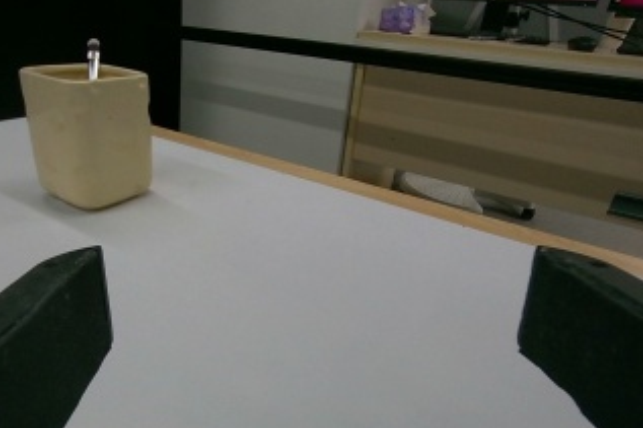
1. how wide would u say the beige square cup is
about 3.9 inches
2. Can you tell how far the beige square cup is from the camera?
about 13.4 inches
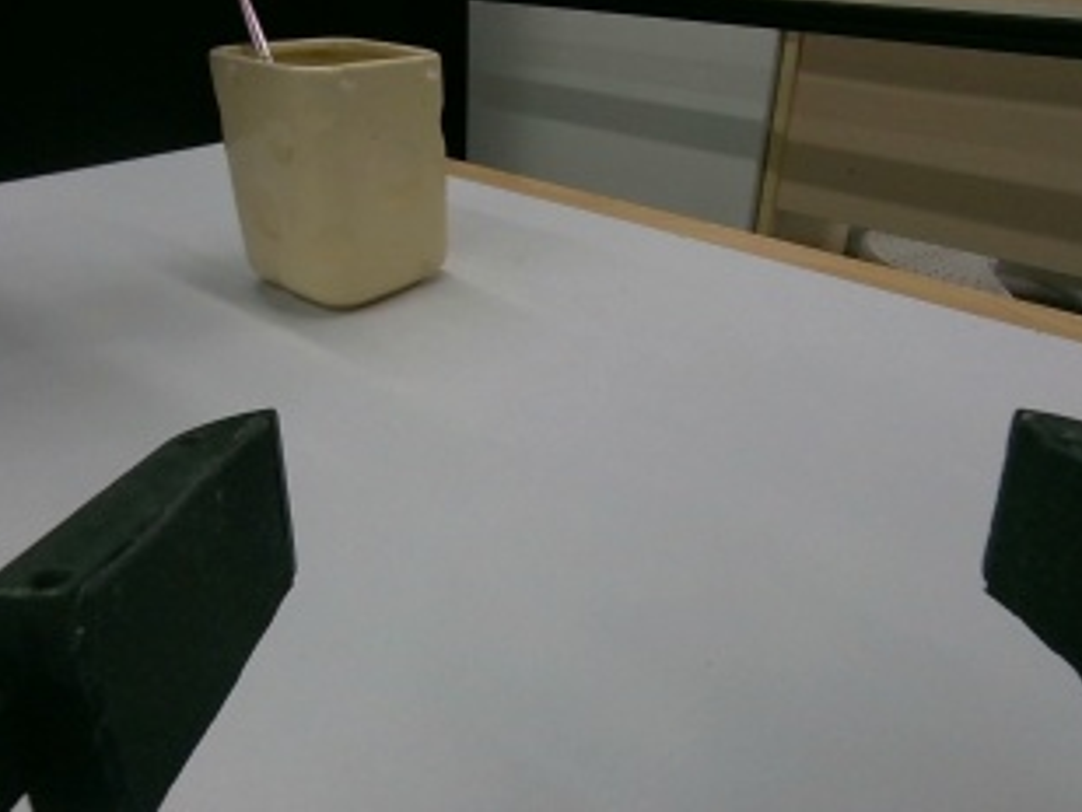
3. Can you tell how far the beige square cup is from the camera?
about 12.2 inches
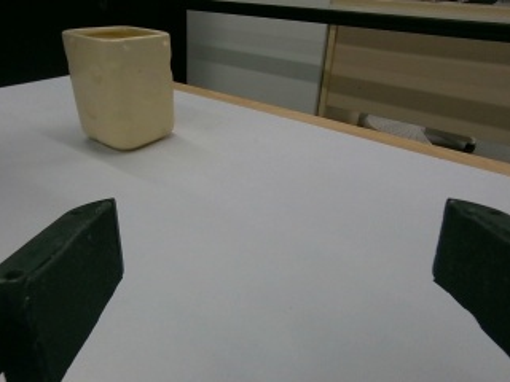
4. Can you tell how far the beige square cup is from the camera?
about 12.0 inches
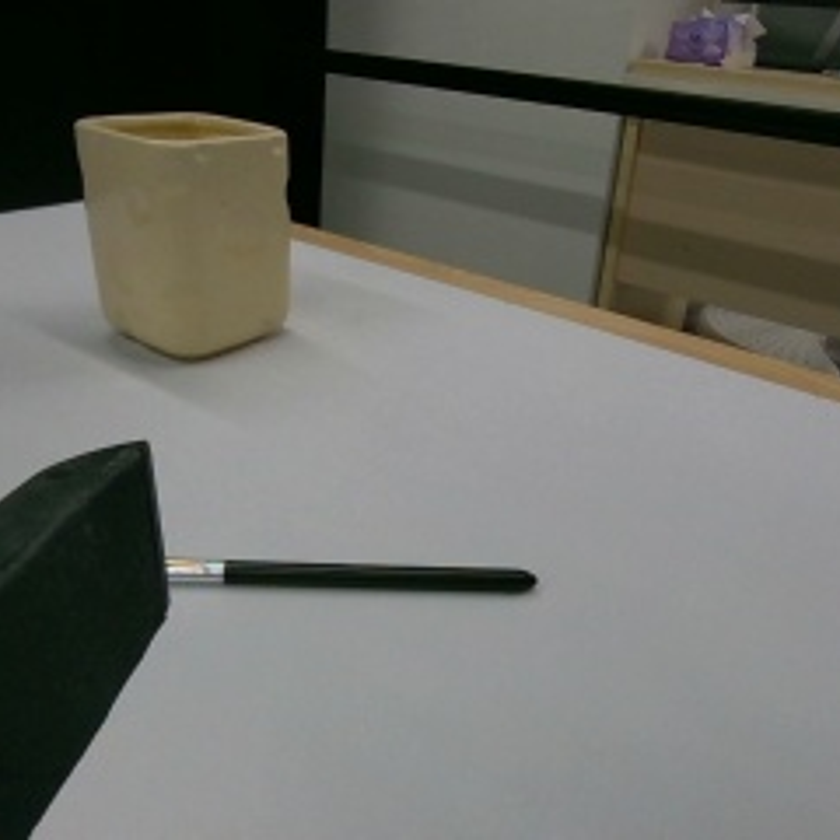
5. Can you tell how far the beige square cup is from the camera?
about 13.5 inches
